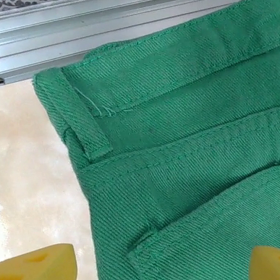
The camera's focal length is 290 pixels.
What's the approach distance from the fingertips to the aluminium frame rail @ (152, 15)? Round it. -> 6 in
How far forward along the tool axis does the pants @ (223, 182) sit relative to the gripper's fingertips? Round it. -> 3 in
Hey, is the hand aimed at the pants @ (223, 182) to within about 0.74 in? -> Nope
